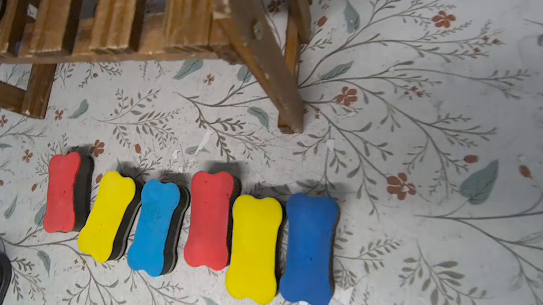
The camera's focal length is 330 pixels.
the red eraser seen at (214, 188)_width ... 3.3 centimetres
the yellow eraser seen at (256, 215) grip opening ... 3.4 centimetres
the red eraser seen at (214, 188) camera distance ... 26.4 centimetres
